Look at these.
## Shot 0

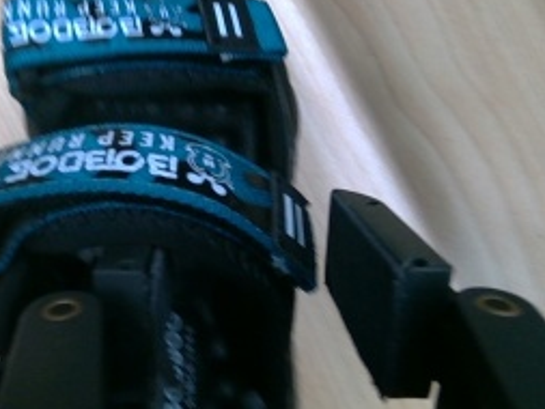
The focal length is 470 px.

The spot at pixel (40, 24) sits 0.094 metres from the camera.
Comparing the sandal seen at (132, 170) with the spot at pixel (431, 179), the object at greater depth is the spot at pixel (431, 179).
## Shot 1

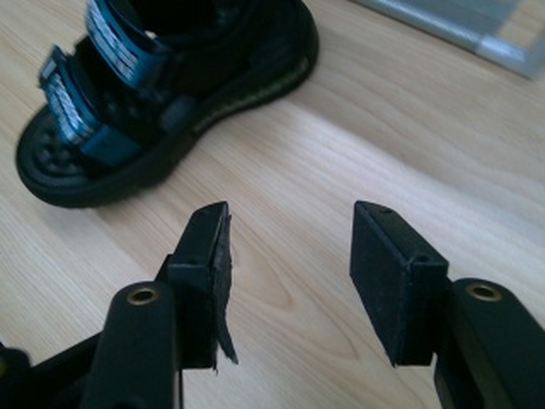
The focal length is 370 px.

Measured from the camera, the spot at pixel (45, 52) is 0.271 metres away.
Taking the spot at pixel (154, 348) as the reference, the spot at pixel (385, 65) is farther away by 0.174 metres.
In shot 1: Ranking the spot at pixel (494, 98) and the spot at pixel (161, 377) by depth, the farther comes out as the spot at pixel (494, 98).
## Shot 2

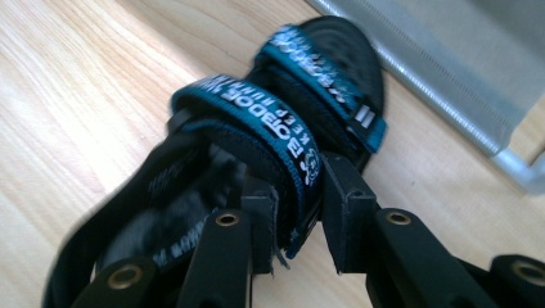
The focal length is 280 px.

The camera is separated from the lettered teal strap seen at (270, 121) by 0.088 metres.
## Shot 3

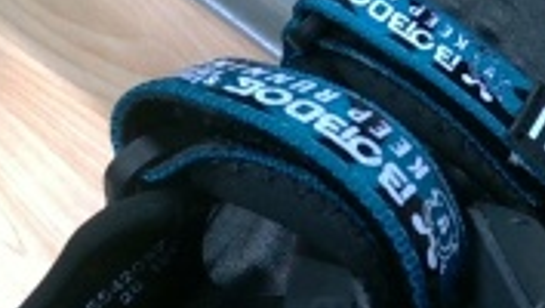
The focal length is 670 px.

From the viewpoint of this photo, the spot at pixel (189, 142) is 0.103 metres away.
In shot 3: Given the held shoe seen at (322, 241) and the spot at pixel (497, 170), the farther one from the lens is the spot at pixel (497, 170).
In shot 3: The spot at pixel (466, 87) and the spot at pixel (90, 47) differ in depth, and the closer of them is the spot at pixel (466, 87).
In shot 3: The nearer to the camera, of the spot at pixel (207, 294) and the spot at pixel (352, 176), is the spot at pixel (352, 176).
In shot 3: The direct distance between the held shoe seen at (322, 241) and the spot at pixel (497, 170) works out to 0.041 metres.
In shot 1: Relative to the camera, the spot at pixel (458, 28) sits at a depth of 0.222 metres.
